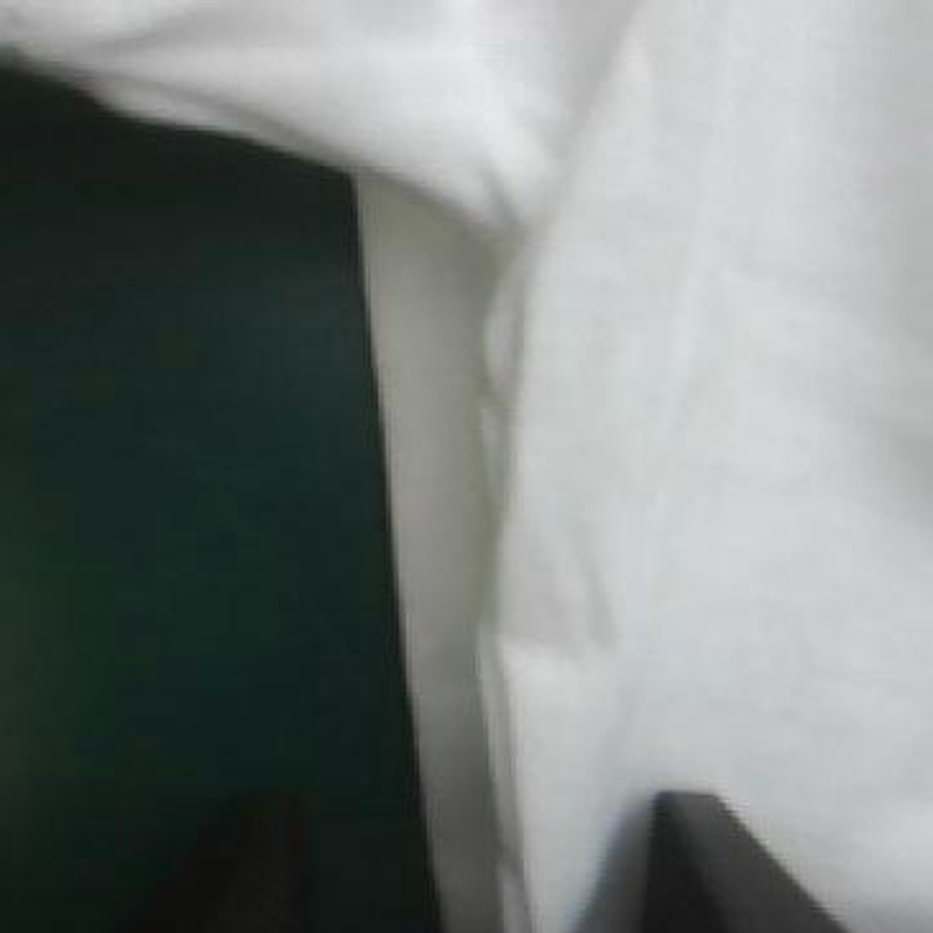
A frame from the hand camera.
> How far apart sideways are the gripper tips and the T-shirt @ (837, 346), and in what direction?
right by 32 millimeters
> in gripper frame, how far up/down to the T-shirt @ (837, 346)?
up by 48 millimeters
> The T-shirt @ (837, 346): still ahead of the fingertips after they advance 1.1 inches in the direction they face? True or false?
false
